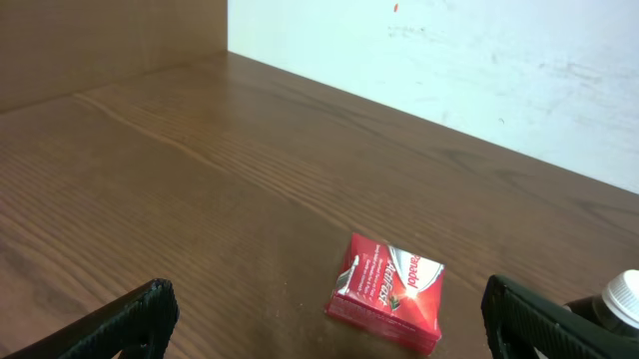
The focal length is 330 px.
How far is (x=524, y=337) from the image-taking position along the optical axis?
3.04 inches

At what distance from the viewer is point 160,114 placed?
47.1 cm

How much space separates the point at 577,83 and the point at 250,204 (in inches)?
19.36

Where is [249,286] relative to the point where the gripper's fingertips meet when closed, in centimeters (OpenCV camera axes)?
(-6.1, 5.6, 17.7)

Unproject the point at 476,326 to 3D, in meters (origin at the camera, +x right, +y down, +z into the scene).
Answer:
(0.132, 0.126, 0.276)

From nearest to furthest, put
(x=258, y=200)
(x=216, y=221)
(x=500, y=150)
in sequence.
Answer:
(x=216, y=221) → (x=258, y=200) → (x=500, y=150)

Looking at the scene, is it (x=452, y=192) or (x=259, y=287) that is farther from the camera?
(x=452, y=192)

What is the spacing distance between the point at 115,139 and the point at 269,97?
9.91 inches

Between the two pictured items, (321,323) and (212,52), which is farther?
(212,52)

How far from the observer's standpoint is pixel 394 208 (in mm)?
383

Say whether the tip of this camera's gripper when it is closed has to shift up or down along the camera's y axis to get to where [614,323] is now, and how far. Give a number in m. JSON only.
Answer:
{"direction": "down", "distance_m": 0.053}

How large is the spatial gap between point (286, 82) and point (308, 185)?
1.040 ft

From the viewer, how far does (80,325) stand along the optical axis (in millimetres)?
64

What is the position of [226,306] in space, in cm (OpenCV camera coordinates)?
(-7.6, 10.0, 25.5)

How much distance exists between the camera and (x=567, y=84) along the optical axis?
1.544 ft

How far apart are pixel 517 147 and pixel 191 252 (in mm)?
528

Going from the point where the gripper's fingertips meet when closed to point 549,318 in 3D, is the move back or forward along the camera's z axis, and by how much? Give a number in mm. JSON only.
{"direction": "back", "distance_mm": 27}

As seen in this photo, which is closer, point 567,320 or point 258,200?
point 567,320

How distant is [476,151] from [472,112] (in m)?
0.070

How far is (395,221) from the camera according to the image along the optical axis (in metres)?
0.365

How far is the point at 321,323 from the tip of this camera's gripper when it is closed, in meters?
0.180

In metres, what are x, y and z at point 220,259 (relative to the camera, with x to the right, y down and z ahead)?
(-0.091, 0.071, 0.289)

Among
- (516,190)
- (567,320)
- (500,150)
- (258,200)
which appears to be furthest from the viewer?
(500,150)

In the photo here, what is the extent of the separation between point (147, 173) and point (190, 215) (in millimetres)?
90

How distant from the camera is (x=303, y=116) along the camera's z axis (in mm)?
533

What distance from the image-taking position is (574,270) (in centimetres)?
34.7

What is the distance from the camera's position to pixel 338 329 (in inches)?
10.04
